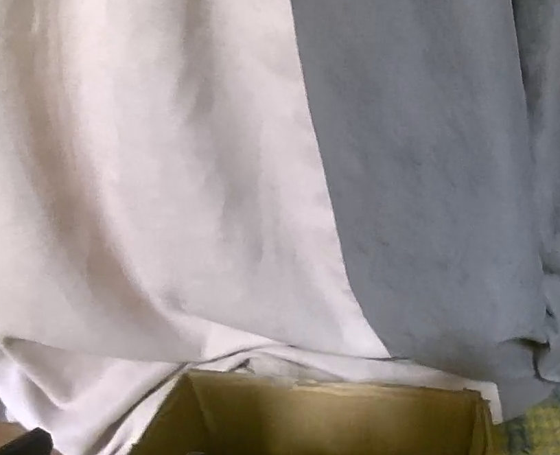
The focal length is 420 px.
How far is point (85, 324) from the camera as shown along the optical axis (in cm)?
36.4

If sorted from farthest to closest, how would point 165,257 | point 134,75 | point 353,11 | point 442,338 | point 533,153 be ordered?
point 165,257 → point 442,338 → point 134,75 → point 353,11 → point 533,153

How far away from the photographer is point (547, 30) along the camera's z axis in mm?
220

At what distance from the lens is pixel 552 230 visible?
10.74 inches

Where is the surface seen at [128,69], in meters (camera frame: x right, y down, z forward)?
(-0.127, -0.131, 0.314)

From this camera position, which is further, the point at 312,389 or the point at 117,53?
the point at 117,53

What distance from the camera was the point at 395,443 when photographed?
272mm

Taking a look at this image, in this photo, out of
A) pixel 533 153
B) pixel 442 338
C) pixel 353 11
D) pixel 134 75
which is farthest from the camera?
pixel 442 338

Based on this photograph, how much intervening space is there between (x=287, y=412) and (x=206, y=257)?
0.493 feet

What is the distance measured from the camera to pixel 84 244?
369mm

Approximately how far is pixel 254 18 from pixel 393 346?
1.131 feet

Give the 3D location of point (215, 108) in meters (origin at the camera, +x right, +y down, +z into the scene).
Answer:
(-0.056, -0.098, 0.338)

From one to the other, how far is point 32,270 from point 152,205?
0.404 ft

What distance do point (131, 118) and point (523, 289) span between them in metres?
0.337

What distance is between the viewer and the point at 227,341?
18.14 inches

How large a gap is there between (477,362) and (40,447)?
348 mm

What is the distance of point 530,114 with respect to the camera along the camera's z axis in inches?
9.52

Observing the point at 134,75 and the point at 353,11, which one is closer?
the point at 353,11

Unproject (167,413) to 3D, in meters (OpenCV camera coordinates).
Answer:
(-0.089, 0.129, 0.286)

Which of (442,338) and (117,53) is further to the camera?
(442,338)

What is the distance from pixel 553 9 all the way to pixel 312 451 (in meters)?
0.371

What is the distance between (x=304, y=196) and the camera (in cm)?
39.4

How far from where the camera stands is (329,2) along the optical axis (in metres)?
0.290
